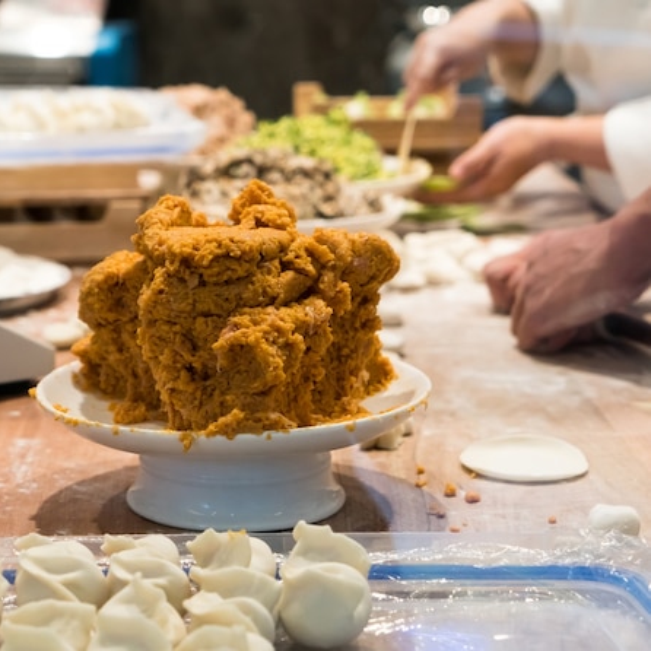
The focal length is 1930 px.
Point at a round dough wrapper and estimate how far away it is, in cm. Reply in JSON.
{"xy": [524, 459], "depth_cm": 121.1}
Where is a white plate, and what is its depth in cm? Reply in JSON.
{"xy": [237, 460], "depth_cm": 110.2}
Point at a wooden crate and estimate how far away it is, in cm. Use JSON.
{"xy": [53, 189], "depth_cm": 175.1}
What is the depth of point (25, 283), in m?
1.552
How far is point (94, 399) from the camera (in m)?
1.166
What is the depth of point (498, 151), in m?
1.910
